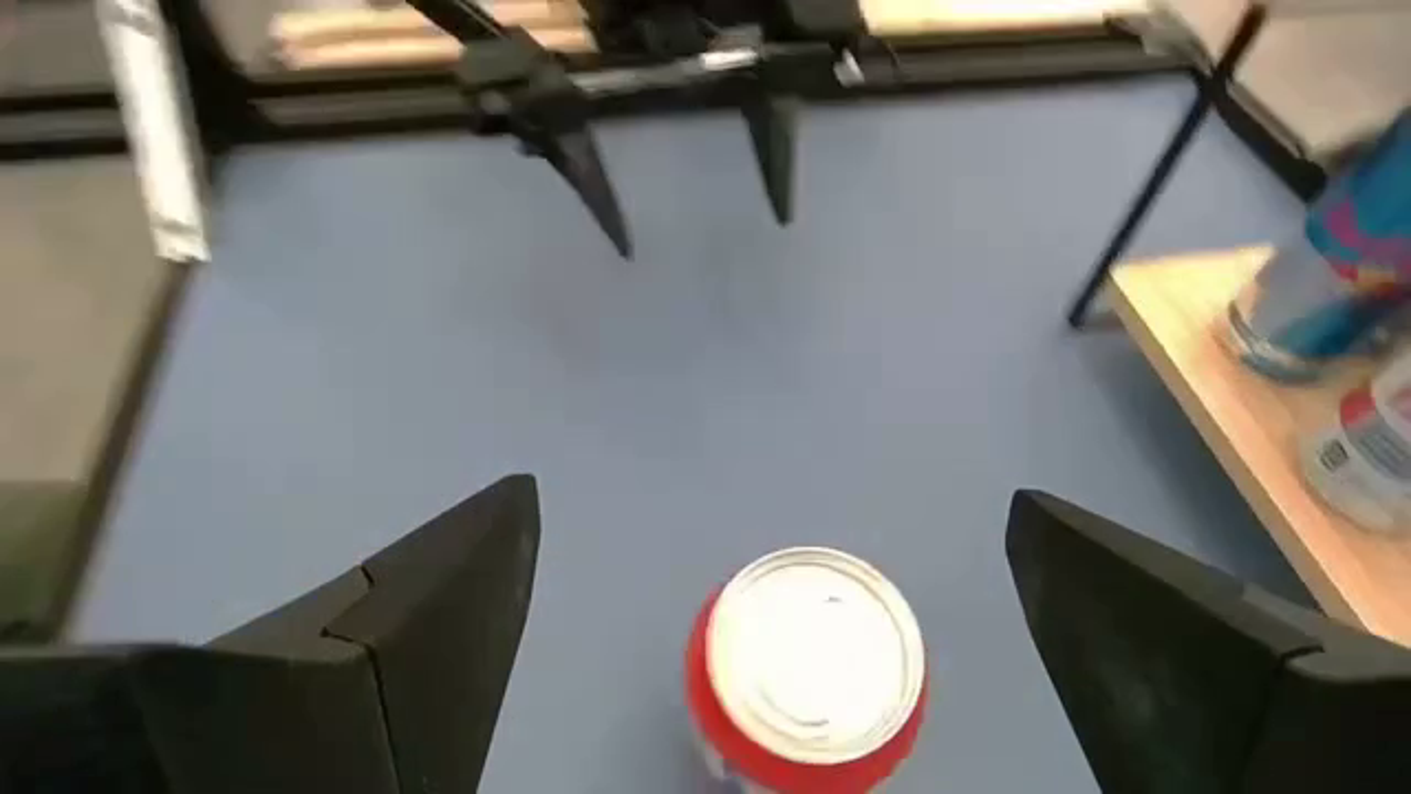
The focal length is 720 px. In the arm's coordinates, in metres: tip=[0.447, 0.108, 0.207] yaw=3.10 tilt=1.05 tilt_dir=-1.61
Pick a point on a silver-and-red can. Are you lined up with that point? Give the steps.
Silver-and-red can: at (805, 651)
Going straight down, the gripper lands at: (758, 704)
Error right in the picture ≈ 0.013 m
Error up in the picture ≈ 0.014 m
Picture right, in the arm's axes = (cos(yaw), sin(yaw)) = (cos(3.10), sin(3.10)) = (-0.999, 0.042)
Picture up, in the arm's axes = (-sin(yaw), cos(yaw)) = (-0.042, -0.999)
Move = error right × picture right + error up × picture up = 0.013 × (-0.999, 0.042) + 0.014 × (-0.042, -0.999) = (-0.014, -0.013) m
Goal = tip + move = (0.447, 0.108) + (-0.014, -0.013) = (0.433, 0.095) m
Distance to move = √((-0.014)² + (-0.013)²) = 0.019 m
Lined up (within 0.02 m)? 0.019 < 0.02, so yes
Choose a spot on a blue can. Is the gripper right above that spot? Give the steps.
Blue can: at (1315, 307)
Going straight down, the gripper lands at: (758, 704)
Error right in the picture ≈ 0.247 m
Error up in the picture ≈ 0.170 m
Picture right, in the arm's axes = (cos(yaw), sin(yaw)) = (cos(3.10), sin(3.10)) = (-0.999, 0.042)
Picture up, in the arm's axes = (-sin(yaw), cos(yaw)) = (-0.042, -0.999)
Move = error right × picture right + error up × picture up = 0.247 × (-0.999, 0.042) + 0.170 × (-0.042, -0.999) = (-0.254, -0.159) m
Goal = tip + move = (0.447, 0.108) + (-0.254, -0.159) = (0.193, -0.051) m
Distance to move = √((-0.254)² + (-0.159)²) = 0.300 m
Lined up (within 0.02 m)? 0.300 ≥ 0.02, so no
